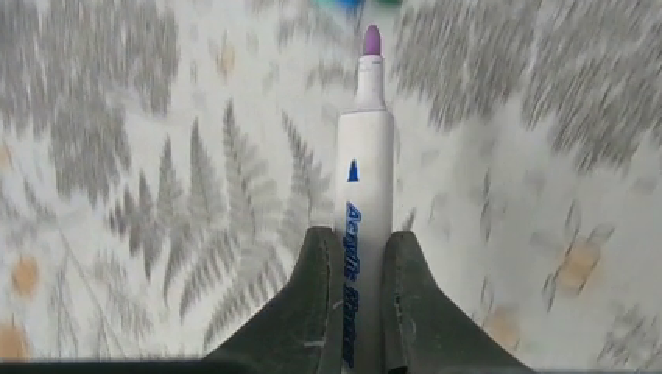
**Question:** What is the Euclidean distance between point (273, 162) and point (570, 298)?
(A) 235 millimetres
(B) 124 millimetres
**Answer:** (B) 124 millimetres

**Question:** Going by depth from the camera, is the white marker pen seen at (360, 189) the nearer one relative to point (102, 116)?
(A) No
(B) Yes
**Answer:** (B) Yes

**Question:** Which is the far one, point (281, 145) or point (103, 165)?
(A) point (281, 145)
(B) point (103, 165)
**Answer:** (B) point (103, 165)

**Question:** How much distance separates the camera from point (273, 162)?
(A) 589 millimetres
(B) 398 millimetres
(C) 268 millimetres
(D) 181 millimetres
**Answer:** (C) 268 millimetres

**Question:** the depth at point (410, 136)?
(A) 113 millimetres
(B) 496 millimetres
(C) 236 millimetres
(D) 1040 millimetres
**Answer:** (C) 236 millimetres

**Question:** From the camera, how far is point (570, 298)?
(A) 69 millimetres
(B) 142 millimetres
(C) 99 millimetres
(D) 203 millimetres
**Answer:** (D) 203 millimetres

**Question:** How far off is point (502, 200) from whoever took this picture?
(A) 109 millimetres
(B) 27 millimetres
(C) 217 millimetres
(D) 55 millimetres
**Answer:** (C) 217 millimetres

